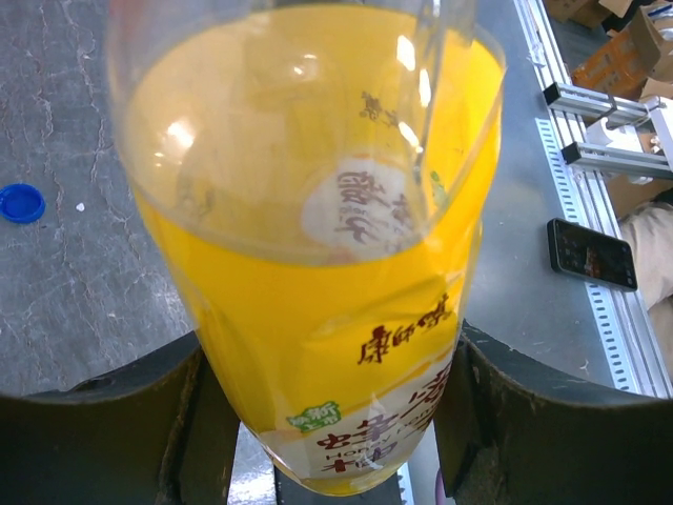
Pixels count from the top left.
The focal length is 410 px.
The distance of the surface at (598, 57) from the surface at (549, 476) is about 271 cm.
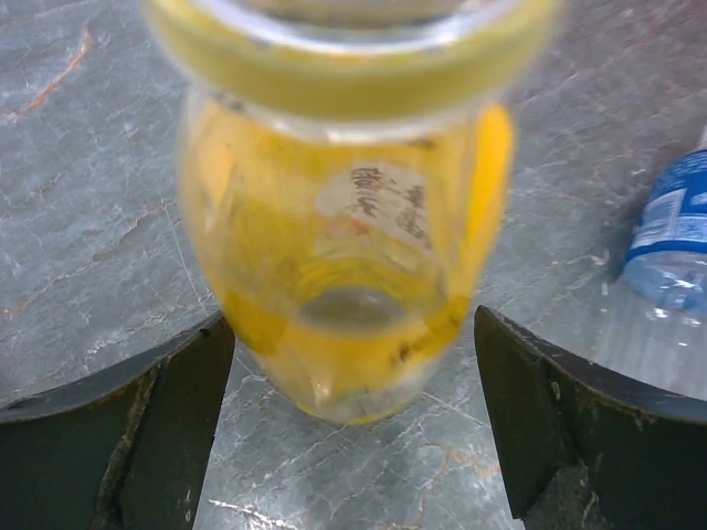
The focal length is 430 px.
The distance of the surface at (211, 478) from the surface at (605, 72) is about 36 cm.
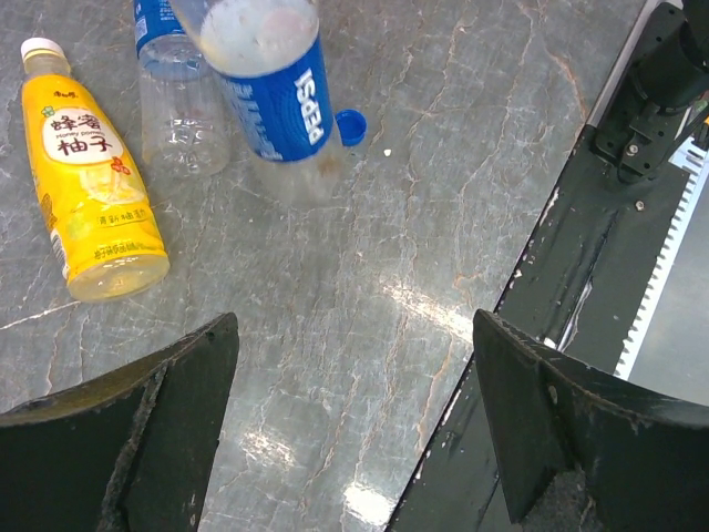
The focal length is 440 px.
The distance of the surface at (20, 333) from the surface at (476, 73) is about 45 cm.
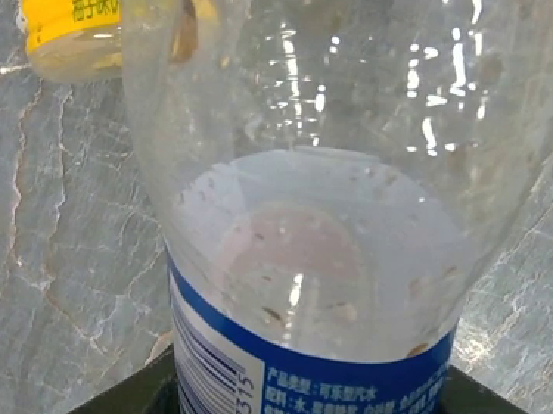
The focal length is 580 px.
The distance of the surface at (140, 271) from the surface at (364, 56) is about 14 cm.
